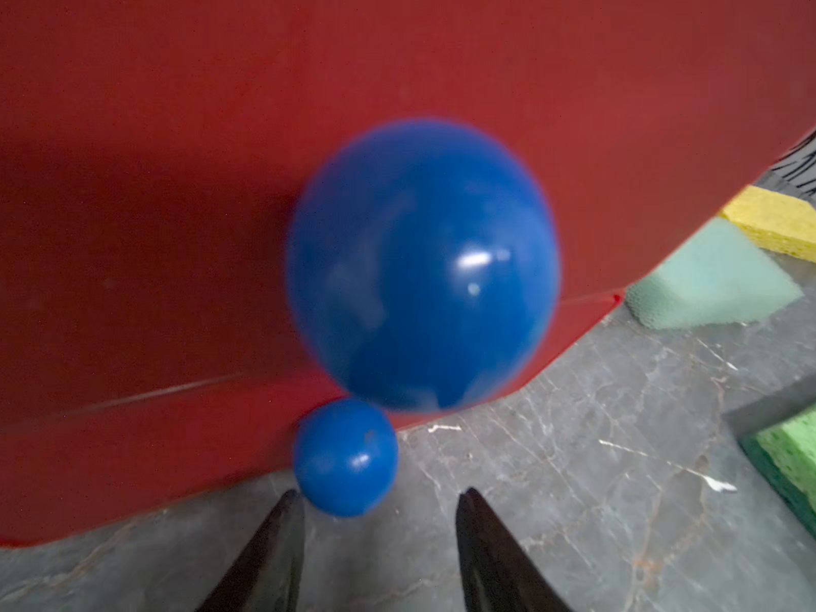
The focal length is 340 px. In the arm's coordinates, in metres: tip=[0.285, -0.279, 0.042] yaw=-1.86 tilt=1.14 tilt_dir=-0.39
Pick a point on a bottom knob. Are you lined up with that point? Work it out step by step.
Bottom knob: at (346, 458)
Going straight down, the gripper lands at: (379, 502)
Offset right in the picture: about -0.011 m
Offset up in the picture: about 0.007 m
Picture right, in the arm's axes = (cos(yaw), sin(yaw)) = (cos(-1.86), sin(-1.86)) = (-0.285, -0.958)
Picture up, in the arm's axes = (-sin(yaw), cos(yaw)) = (0.958, -0.285)
Move = offset right * picture right + offset up * picture up = -0.011 * (-0.285, -0.958) + 0.007 * (0.958, -0.285) = (0.010, 0.009) m
Goal = tip + move = (0.285, -0.279) + (0.010, 0.009) = (0.295, -0.270) m
Length of the move = sqrt(0.010^2 + 0.009^2) = 0.013 m
Lined up (within 0.02 m)? 0.013 < 0.02, so yes
